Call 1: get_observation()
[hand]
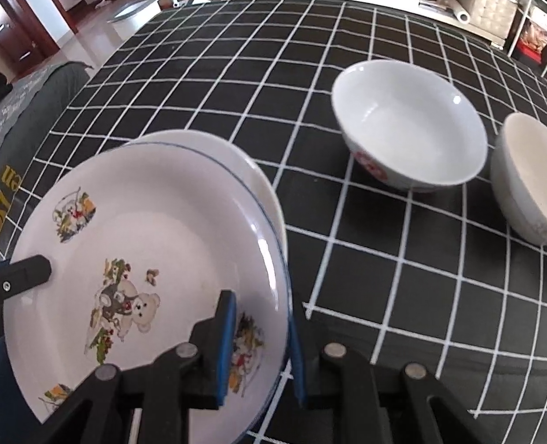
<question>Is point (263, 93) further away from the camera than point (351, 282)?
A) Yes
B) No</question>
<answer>A) Yes</answer>
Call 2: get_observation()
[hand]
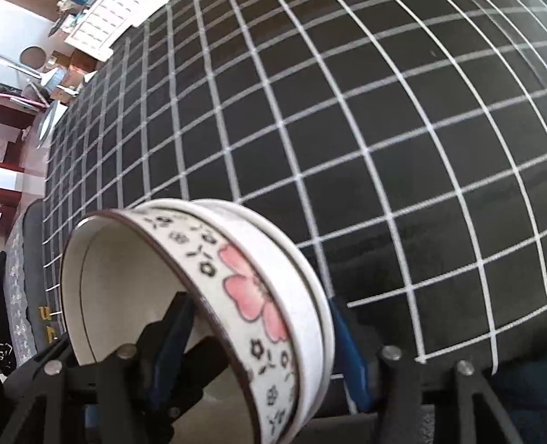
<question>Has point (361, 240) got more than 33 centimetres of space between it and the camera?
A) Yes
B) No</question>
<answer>B) No</answer>
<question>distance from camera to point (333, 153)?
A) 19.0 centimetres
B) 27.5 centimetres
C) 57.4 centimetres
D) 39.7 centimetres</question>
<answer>A) 19.0 centimetres</answer>
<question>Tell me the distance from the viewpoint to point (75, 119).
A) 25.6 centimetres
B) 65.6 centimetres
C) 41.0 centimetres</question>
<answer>C) 41.0 centimetres</answer>
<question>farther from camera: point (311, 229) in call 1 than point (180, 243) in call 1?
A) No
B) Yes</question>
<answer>B) Yes</answer>
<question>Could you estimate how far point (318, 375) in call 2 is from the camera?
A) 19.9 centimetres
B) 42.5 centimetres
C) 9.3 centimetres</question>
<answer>C) 9.3 centimetres</answer>
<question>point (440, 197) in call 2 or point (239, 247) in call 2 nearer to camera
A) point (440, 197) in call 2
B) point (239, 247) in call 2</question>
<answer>B) point (239, 247) in call 2</answer>
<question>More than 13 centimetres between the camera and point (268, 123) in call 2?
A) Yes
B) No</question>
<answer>A) Yes</answer>
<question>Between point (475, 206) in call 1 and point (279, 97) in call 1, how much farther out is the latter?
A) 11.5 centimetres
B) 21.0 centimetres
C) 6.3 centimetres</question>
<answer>C) 6.3 centimetres</answer>
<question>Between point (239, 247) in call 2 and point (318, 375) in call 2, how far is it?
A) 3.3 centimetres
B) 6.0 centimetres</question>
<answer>B) 6.0 centimetres</answer>
